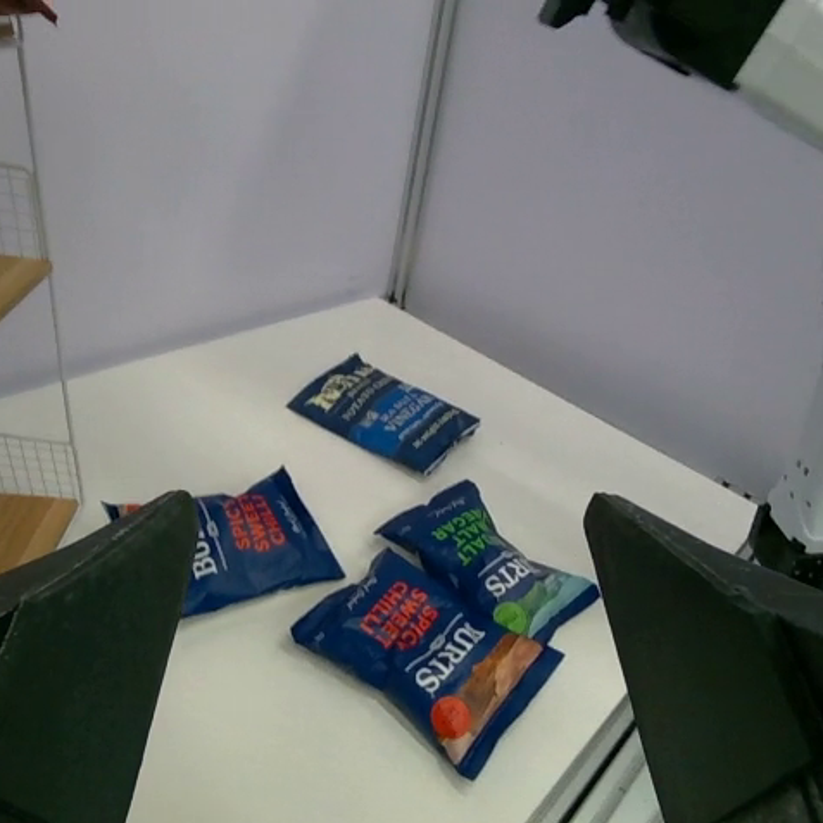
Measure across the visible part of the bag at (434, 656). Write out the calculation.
True size ≈ 17.7 cm
Edges: (342, 589), (517, 718)
Size in pixels = √((517 - 342)² + (718 - 589)²) = 217 px
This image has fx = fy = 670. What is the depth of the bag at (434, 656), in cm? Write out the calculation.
Distance from the camera = focal length · true size / size in pixels = 670 · 17.7 / 217 = 54.6 cm
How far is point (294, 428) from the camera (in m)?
0.822
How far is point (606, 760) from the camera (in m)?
0.535
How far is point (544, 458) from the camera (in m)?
0.867
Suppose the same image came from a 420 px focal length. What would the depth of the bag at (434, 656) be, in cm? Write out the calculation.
Distance from the camera = focal length · true size / size in pixels = 420 · 17.7 / 217 = 34.3 cm
